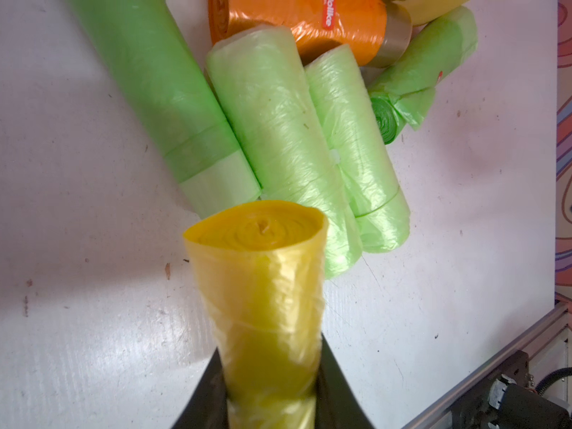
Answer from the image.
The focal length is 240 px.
In the real scene, the surface at (432, 250) and the surface at (316, 402) are separated by 27.4 cm, point to point.
In the real scene, the surface at (369, 24) and the surface at (5, 299) are separated by 26.0 cm, point to point.
In the real scene, the surface at (11, 267) and the surface at (8, 305) are separated by 1.8 cm, point to point.
The distance between the lens and the surface at (432, 250) is 28.9 cm.
